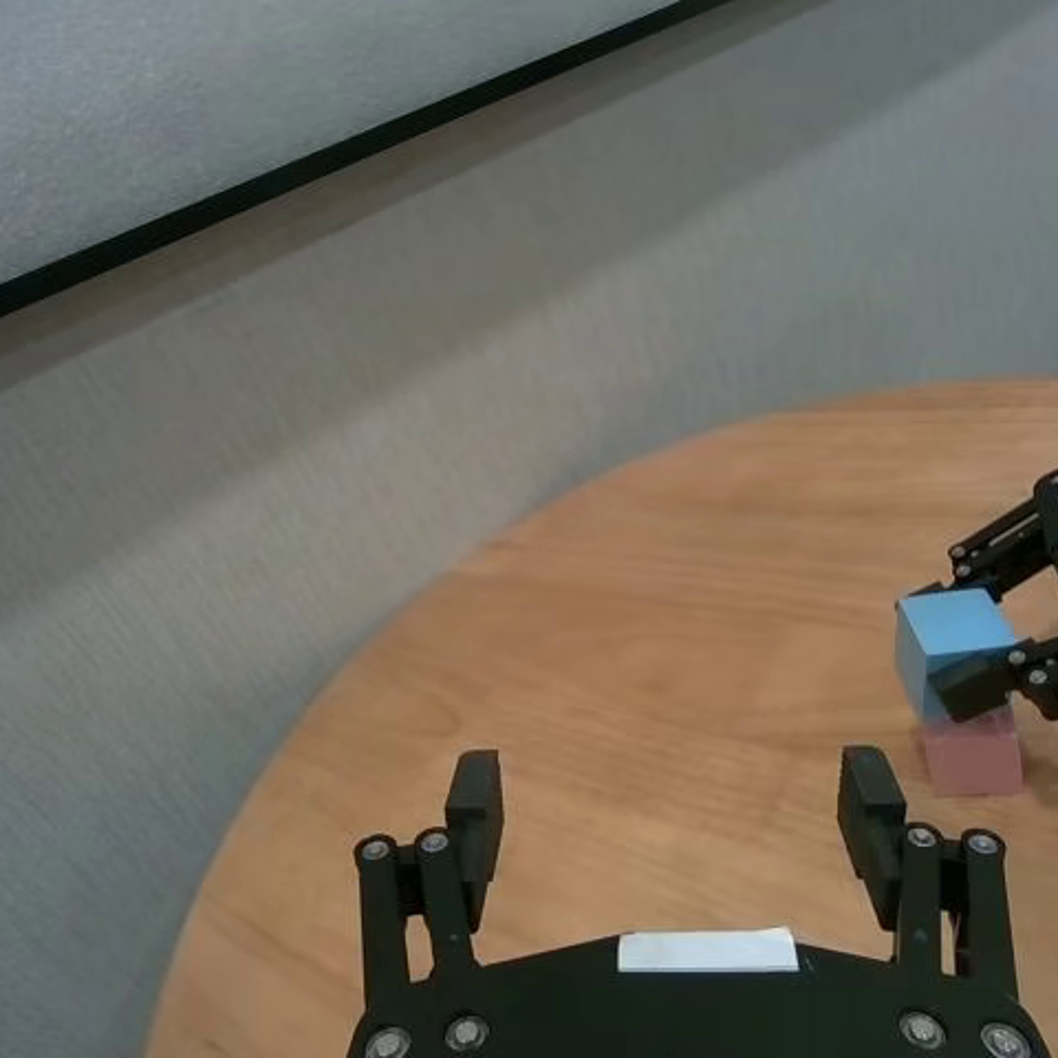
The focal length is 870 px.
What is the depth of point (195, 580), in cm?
45.6
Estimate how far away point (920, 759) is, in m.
0.33
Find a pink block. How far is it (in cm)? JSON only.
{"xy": [975, 759], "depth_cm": 29.6}
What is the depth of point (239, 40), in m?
0.40
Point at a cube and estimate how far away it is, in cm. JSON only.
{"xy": [942, 627], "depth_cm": 28.2}
